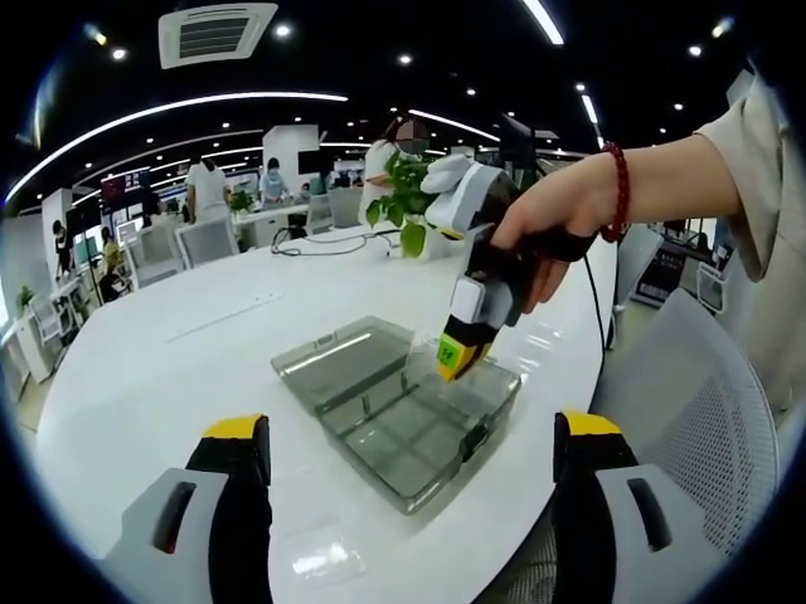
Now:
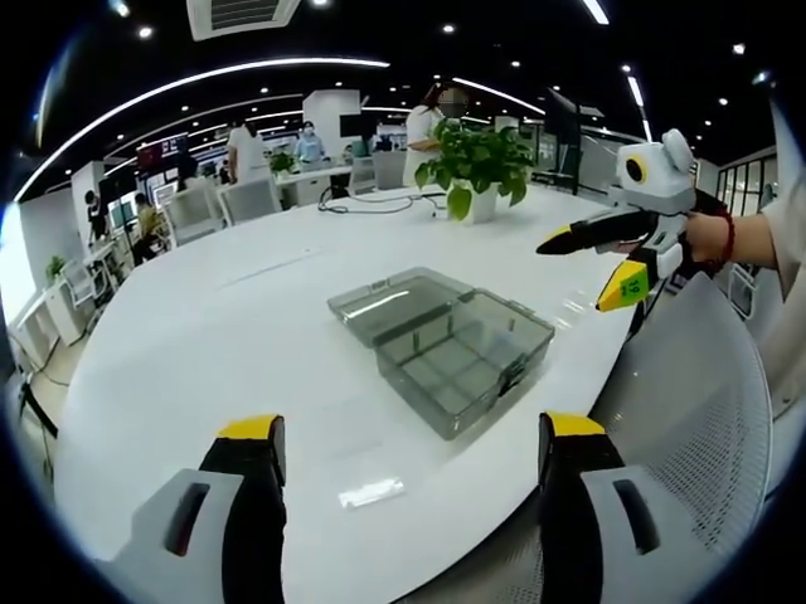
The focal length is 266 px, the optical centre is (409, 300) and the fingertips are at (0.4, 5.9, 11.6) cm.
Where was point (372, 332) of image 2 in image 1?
[318, 397]
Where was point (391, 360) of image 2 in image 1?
[333, 432]
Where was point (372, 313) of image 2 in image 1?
[319, 373]
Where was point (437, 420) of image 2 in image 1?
[392, 497]
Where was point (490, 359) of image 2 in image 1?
[451, 418]
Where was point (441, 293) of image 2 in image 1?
[393, 345]
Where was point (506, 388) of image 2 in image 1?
[470, 453]
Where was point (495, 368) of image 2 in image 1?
[457, 427]
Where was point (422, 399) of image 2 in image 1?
[371, 475]
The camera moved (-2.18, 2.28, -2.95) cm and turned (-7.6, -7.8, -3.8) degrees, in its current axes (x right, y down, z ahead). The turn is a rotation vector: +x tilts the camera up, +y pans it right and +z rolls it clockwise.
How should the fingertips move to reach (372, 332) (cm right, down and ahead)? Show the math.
Match in image 1: (318, 397)
Lens distortion: too large to triangulate
Estimated depth: about 28.6 cm
Right of the camera = (x - centre x) * depth / focal length = (372 - 409) * 28.6 / 266 = -4.0 cm
Down from the camera = (y - centre y) * depth / focal length = (332 - 300) * 28.6 / 266 = 3.4 cm
From the fingertips = (right, down, depth) - fingertips = (-4.0, 3.4, 28.6) - (0.4, 5.9, 11.6) = (-4.4, -2.5, 17.0) cm
Between the fingers? no
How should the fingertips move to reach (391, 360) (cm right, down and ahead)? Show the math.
Match in image 1: (333, 432)
Lens distortion: too large to triangulate
Estimated depth: about 22.9 cm
Right of the camera = (x - centre x) * depth / focal length = (391 - 409) * 22.9 / 266 = -1.5 cm
Down from the camera = (y - centre y) * depth / focal length = (360 - 300) * 22.9 / 266 = 5.2 cm
From the fingertips = (right, down, depth) - fingertips = (-1.5, 5.2, 22.9) - (0.4, 5.9, 11.6) = (-1.9, -0.7, 11.3) cm
Between the fingers? no
